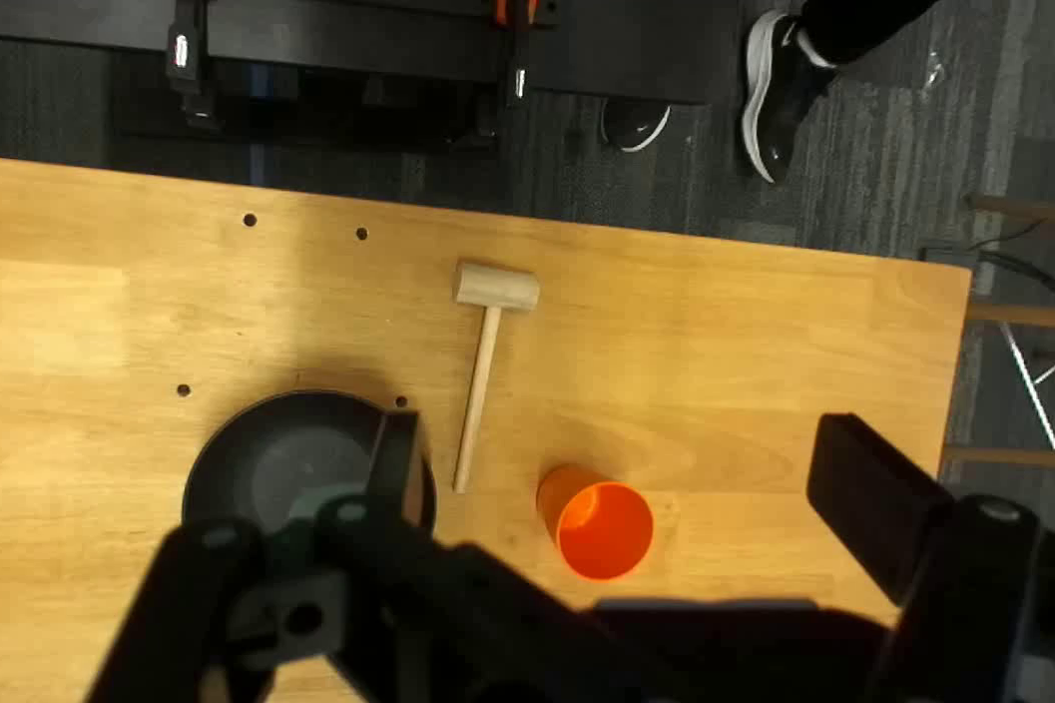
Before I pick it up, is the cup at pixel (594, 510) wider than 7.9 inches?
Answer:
No
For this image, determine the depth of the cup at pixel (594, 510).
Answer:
It's roughly 0.621 metres from the lens.
